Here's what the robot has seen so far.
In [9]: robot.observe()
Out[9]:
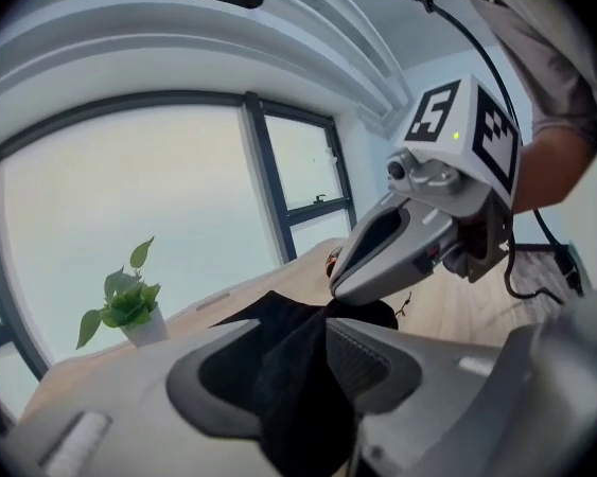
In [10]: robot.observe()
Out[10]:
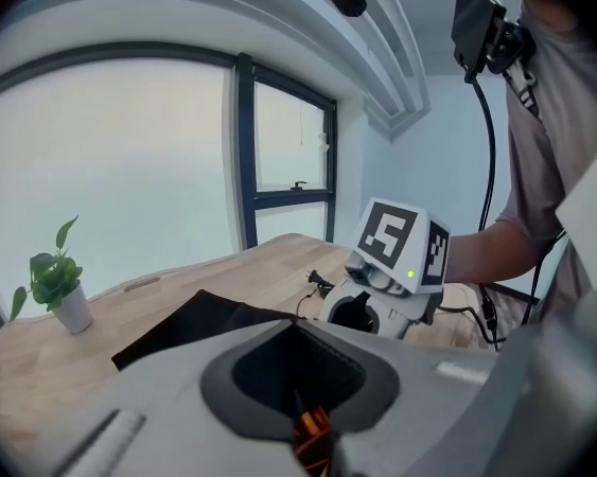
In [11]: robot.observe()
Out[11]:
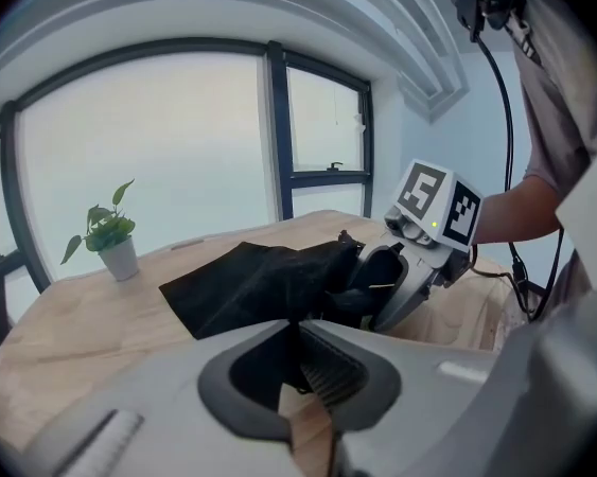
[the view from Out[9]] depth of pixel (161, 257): 0.607 m
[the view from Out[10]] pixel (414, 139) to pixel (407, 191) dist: 0.648 m
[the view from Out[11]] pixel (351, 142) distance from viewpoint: 1.186 m
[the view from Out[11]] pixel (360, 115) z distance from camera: 1.130 m
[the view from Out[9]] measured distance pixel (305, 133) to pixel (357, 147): 0.496 m
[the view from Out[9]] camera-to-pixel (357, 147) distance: 1.316 m
